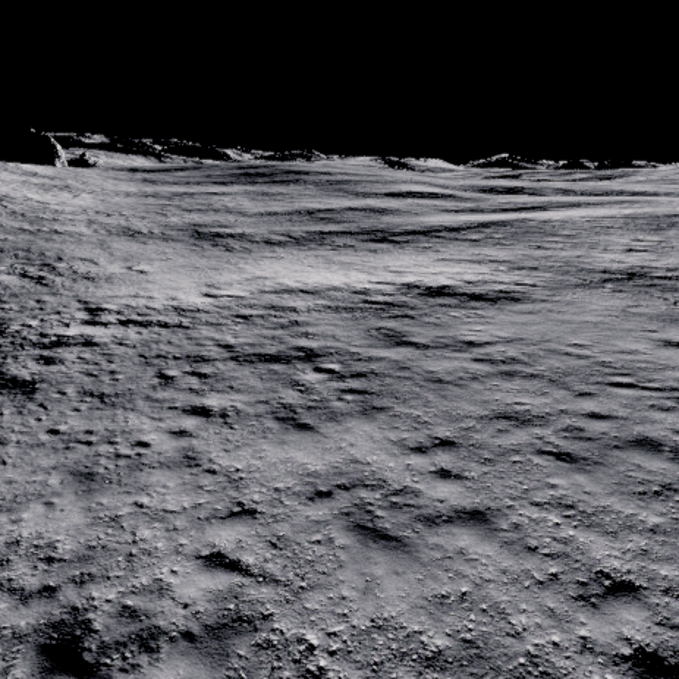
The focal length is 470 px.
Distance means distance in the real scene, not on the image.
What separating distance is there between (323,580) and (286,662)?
3.97 feet

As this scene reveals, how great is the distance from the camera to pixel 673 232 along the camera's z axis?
96.2 feet

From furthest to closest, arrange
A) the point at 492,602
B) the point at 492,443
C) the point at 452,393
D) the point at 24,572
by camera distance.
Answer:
1. the point at 452,393
2. the point at 492,443
3. the point at 24,572
4. the point at 492,602

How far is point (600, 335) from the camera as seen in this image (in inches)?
567

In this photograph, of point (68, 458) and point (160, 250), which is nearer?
point (68, 458)

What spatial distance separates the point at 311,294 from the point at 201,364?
8803 millimetres

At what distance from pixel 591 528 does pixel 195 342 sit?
1330cm

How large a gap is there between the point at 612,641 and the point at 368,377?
844 cm

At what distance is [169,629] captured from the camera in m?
6.09

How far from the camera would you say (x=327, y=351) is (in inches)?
594

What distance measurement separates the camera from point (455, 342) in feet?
49.5

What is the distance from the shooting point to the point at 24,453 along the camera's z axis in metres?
10.4

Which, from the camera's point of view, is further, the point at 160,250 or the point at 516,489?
the point at 160,250

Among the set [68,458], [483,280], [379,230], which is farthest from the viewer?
[379,230]

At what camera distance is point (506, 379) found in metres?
12.1

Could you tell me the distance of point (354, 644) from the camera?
5611 millimetres

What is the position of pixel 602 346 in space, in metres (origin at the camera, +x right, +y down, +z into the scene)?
(8.01, 0.22, 13.53)

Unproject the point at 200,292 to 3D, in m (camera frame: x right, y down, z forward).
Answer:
(-6.48, -2.20, 23.19)

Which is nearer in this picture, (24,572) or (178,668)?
(178,668)

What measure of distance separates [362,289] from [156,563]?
56.3ft

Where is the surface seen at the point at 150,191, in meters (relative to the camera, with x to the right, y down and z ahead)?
(-27.93, -22.14, 74.68)

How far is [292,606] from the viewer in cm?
621

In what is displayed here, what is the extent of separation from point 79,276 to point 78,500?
21207mm
